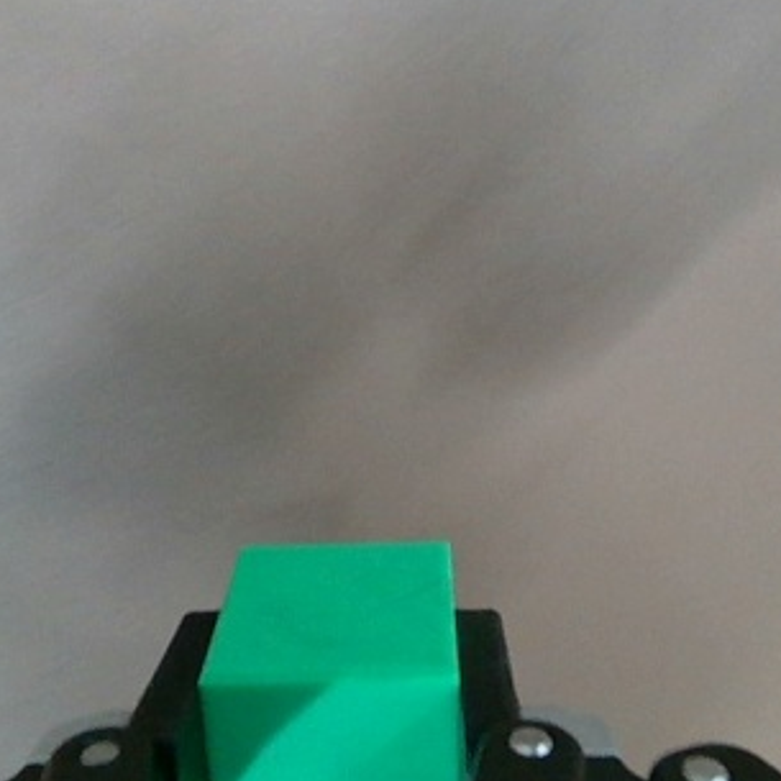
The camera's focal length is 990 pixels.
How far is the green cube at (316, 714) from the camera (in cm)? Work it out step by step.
Actual size ~ 3.5 cm
Edge pixels: (195, 714), (462, 714)
Apparent size = 462 - 195 = 267 px
Distance from the camera = focal length * actual size / apparent size = 990 * 3.5 / 267 = 13.0 cm
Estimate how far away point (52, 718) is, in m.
0.244
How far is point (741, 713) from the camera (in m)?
0.268
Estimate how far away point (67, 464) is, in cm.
22.1
